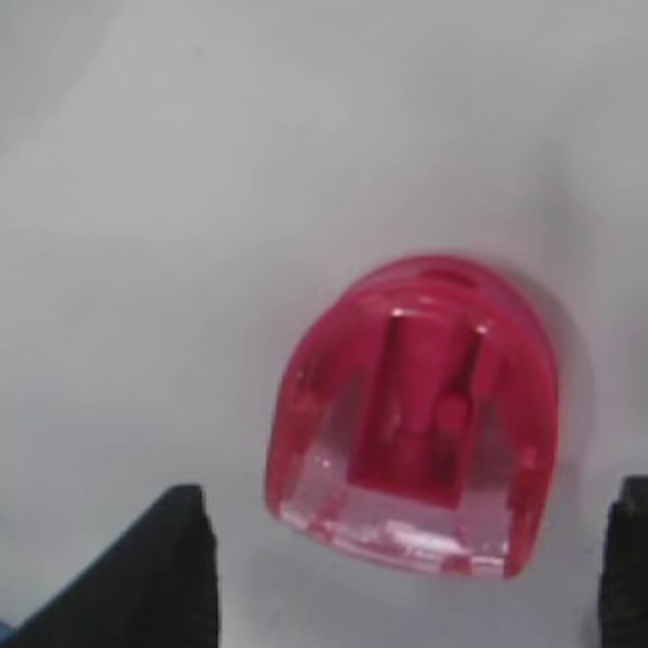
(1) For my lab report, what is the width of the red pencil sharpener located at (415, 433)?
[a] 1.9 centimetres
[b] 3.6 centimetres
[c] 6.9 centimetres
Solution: [b] 3.6 centimetres
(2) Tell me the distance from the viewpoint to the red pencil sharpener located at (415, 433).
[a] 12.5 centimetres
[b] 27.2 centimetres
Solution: [a] 12.5 centimetres
